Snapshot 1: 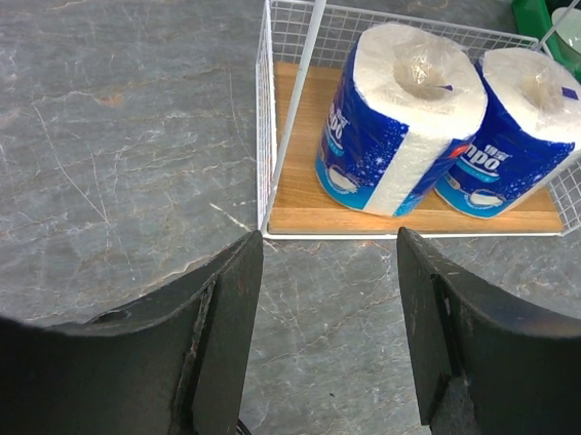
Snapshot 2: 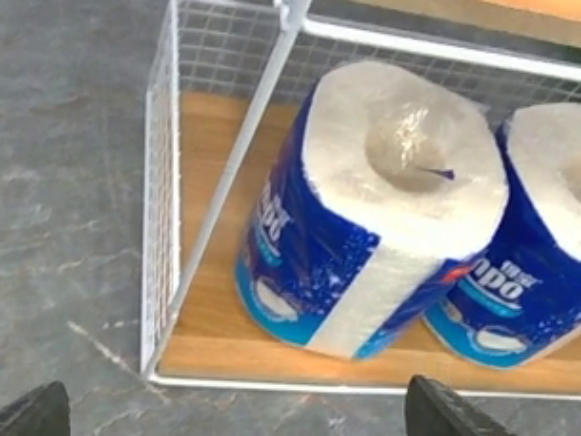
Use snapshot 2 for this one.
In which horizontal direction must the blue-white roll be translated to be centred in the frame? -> left
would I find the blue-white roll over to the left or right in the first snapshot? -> right
